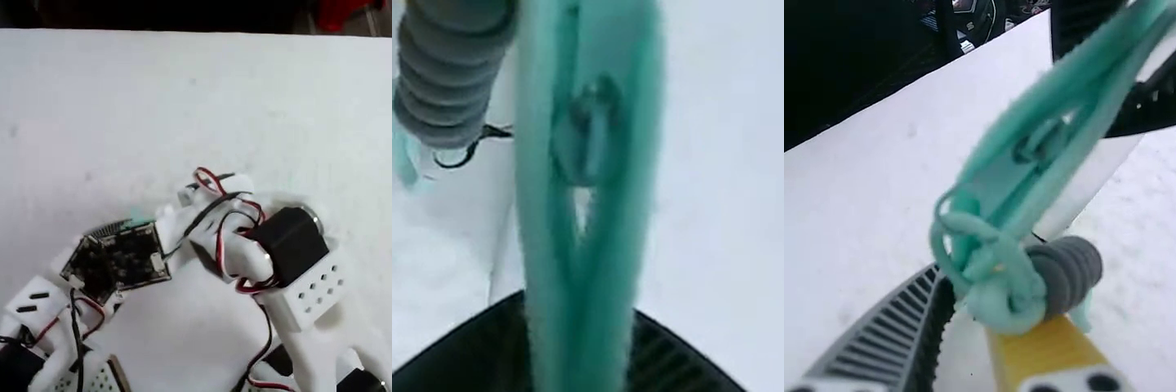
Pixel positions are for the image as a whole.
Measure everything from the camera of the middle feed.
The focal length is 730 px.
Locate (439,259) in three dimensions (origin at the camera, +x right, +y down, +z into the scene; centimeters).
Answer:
(-6.5, 2.8, 32.0)

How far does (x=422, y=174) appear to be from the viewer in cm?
30.4

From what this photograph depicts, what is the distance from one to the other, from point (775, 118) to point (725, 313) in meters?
0.116

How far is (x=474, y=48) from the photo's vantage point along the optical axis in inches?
5.14

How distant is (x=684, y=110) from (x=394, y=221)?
6.01 inches

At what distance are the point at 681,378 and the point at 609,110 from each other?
42 millimetres

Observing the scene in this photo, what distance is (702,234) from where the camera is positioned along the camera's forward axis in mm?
396

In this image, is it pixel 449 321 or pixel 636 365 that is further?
pixel 449 321

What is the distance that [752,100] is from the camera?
1.269ft

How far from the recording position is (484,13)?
126 mm

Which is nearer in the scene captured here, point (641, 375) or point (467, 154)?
point (641, 375)

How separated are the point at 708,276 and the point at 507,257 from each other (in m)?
0.129

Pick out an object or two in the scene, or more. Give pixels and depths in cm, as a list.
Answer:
- teal pouch [586, 139]: 10.7 cm

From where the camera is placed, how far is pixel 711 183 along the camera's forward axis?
38.9cm

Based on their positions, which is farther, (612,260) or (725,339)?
(725,339)

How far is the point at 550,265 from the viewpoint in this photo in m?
0.112

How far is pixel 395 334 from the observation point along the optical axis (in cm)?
32.0

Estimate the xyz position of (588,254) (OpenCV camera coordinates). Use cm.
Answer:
(0.0, 0.9, 11.2)
